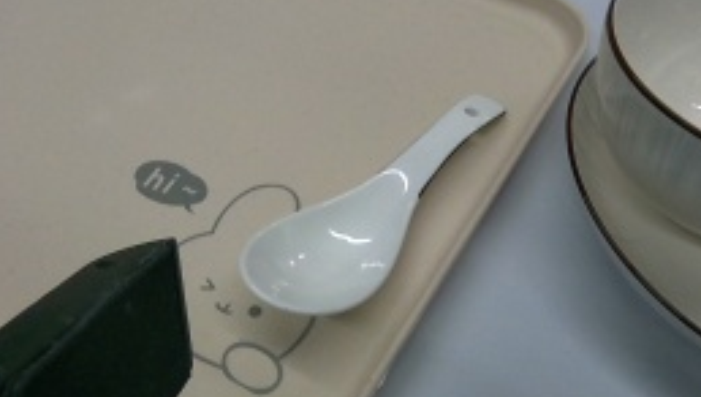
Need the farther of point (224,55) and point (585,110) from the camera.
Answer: Point (224,55) sits farther back.
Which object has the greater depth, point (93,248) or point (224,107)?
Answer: I think point (224,107).
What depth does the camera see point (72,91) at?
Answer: 27.2 cm, roughly.
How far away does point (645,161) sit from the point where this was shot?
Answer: That's 16.6 cm.
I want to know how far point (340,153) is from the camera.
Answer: Close to 23.8 cm.
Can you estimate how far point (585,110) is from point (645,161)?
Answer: Around 5.0 cm.
